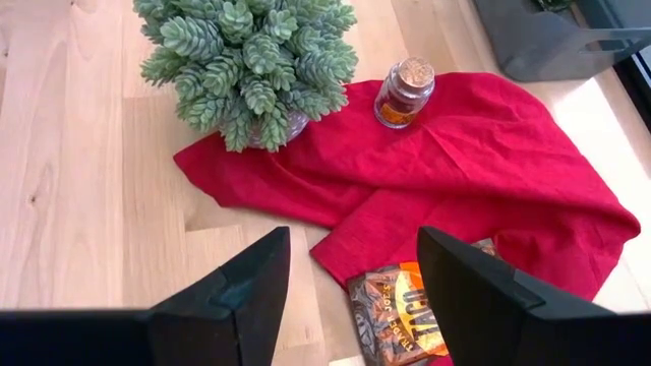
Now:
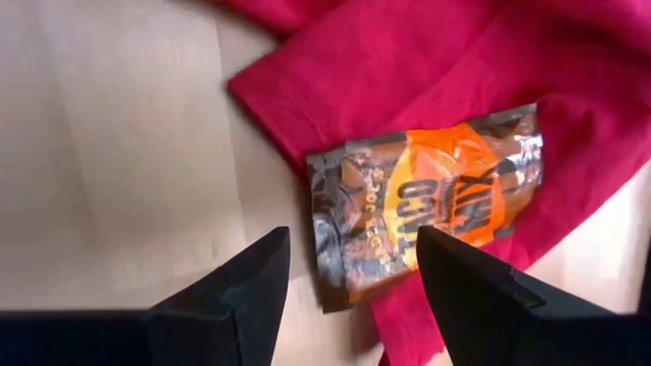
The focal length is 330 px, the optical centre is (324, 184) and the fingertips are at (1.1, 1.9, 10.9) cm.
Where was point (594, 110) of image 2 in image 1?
[535, 236]
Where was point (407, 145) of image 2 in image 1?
[400, 271]
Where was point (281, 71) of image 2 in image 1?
[330, 244]
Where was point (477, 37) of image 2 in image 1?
[431, 212]
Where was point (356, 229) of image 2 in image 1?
[382, 322]
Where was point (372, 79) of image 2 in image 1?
[374, 240]
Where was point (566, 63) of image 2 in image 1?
[501, 213]
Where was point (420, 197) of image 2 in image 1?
[419, 301]
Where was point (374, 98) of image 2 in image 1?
[377, 249]
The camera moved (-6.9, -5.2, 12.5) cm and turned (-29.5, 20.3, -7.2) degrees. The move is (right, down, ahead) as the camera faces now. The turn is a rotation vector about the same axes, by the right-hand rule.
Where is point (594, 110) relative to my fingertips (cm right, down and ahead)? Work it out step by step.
Same point in image 1: (535, 236)
Lens distortion: small
Corrected for the turn = (535, 236) rotated by (29.5, -20.3, 7.2) degrees = (402, 81)
Shift in x = 402 - 594 = -192 px
Pixels from centre = 402 - 324 = 78 px
Depth = (focal length * move right - pixels from centre * move ahead) / shift = (330 * (-6.9) - 78 * 12.5) / (-192) = (-2277 - 975) / (-192) = -3252 / (-192) = 16.9 cm
Right of the camera ≈ 14.1 cm
Down from the camera ≈ -3.9 cm
Offset = (right, down, depth) - fingertips = (14.1, -3.9, 16.9) - (1.1, 1.9, 10.9) = (13.0, -5.8, 6.0) cm
Between the fingers? no
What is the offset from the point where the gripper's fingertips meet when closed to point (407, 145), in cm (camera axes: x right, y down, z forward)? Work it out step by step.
Same point in image 1: (400, 271)
Lens distortion: small
Corrected for the turn = (400, 271) rotated by (29.5, -20.3, 7.2) degrees = (279, 97)
Shift in x = 279 - 407 = -128 px
Pixels from centre = 279 - 324 = -45 px
Depth = (focal length * move right - pixels from centre * move ahead) / shift = (330 * (-6.9) - (-45) * 12.5) / (-128) = (-2277 - (-562.5)) / (-128) = -1714.5 / (-128) = 13.4 cm
Right of the camera = (x - centre x) * depth / focal length = (407 - 324) * 13.4 / 330 = 3.4 cm
Down from the camera = (y - centre y) * depth / focal length = (145 - 184) * 13.4 / 330 = -1.6 cm
Offset = (right, down, depth) - fingertips = (3.4, -1.6, 13.4) - (1.1, 1.9, 10.9) = (2.3, -3.5, 2.5) cm
Between the fingers? no
